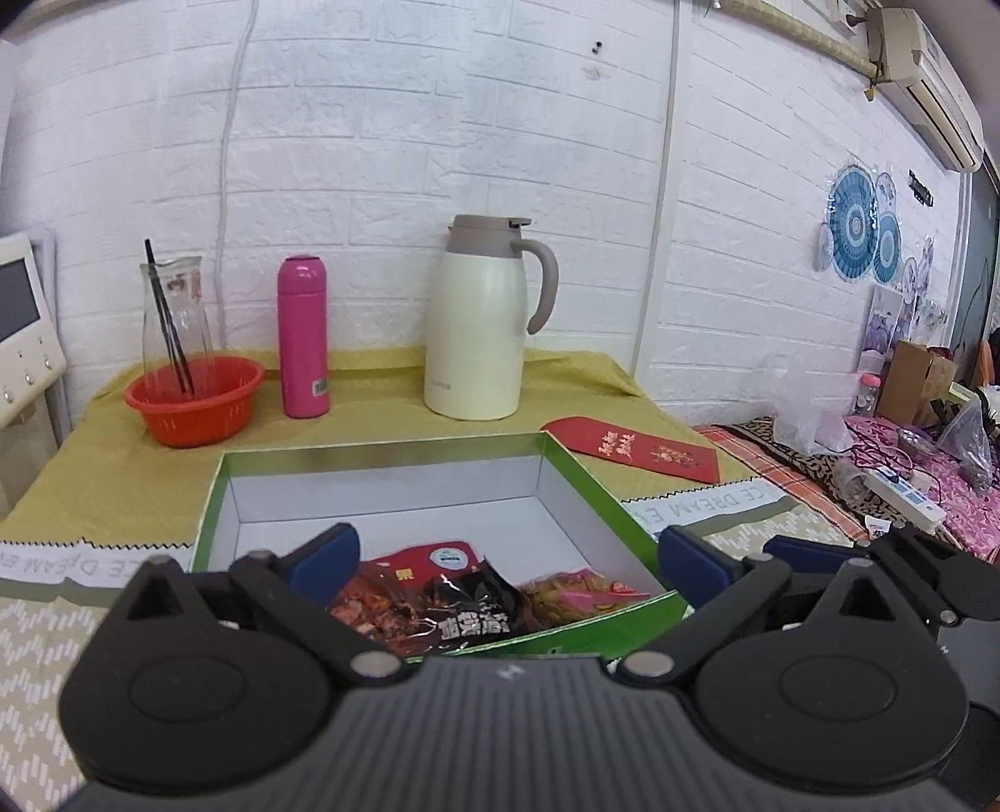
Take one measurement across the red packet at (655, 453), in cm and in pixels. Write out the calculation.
Physical span ~ 22.8 cm
Edge pixels: (543, 425), (718, 469)
Apparent span = sqrt((718 - 543)**2 + (469 - 425)**2) = 180 px
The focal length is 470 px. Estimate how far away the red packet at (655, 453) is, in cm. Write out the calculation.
Distance = focal length * physical span / apparent span = 470 * 22.8 / 180 = 59.5 cm
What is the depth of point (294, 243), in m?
0.539
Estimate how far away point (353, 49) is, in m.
0.452
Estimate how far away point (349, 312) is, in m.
0.606
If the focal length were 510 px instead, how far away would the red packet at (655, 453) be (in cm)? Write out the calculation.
Distance = focal length * physical span / apparent span = 510 * 22.8 / 180 = 64.6 cm
